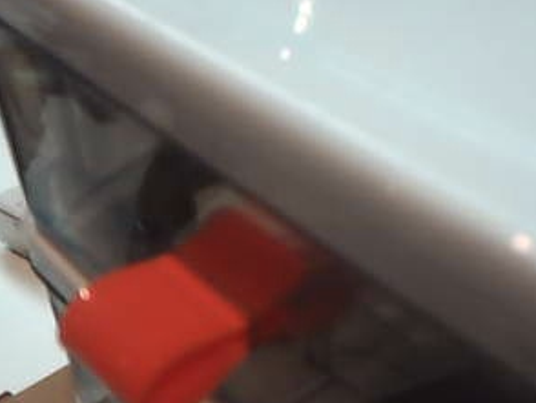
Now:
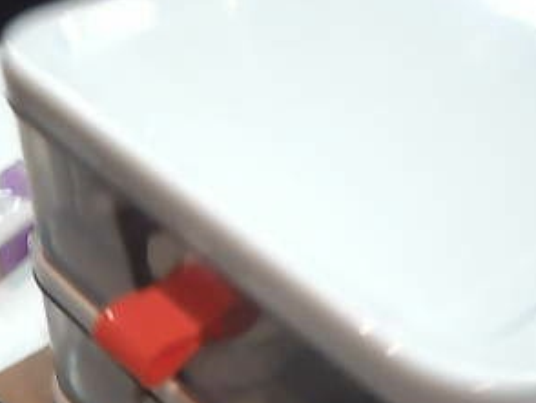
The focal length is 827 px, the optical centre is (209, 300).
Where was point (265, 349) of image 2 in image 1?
[368, 354]
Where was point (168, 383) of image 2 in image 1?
out of view
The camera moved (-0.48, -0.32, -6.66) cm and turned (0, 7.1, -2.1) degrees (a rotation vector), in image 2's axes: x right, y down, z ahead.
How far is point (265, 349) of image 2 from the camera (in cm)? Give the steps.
In image 1: (368, 354)
Lens distortion: small
With the camera's turn undone = (368, 354) rotated by (0, -7.1, 2.1) degrees = (262, 357)
Disparity in y = 357 - 349 = 8 px, too small to triangulate
Estimated depth ≈ 14.1 cm
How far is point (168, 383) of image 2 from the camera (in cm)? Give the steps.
In image 1: out of view, so can't triangulate
Estimated depth ≈ 17.3 cm
